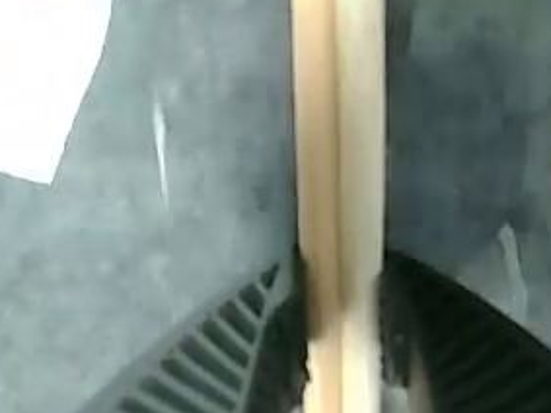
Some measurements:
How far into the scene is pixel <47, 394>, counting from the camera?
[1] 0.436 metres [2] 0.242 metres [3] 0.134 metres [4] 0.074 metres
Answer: 3
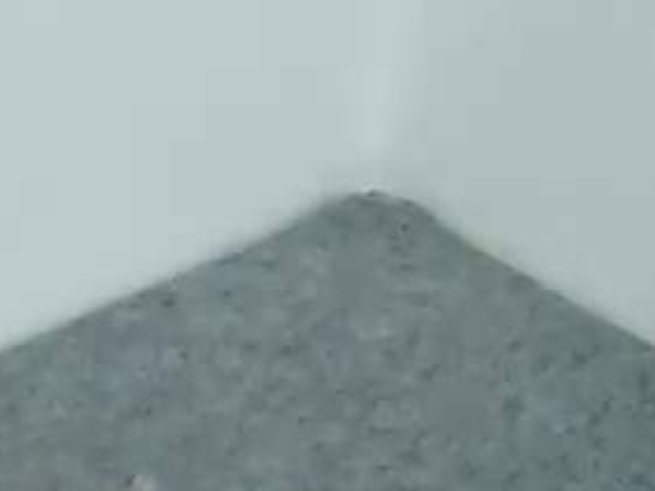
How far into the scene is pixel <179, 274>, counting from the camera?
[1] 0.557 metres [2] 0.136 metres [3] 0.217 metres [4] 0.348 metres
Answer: 1
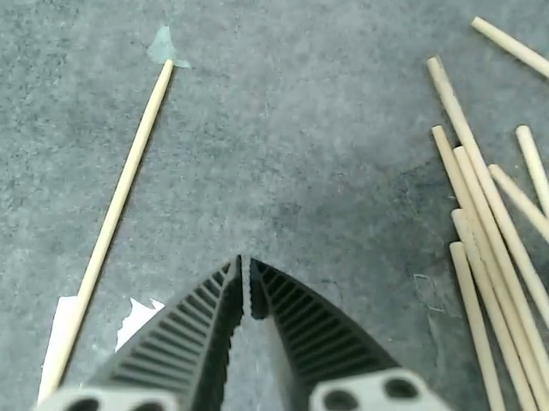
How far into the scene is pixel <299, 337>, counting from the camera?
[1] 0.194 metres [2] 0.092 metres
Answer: 2
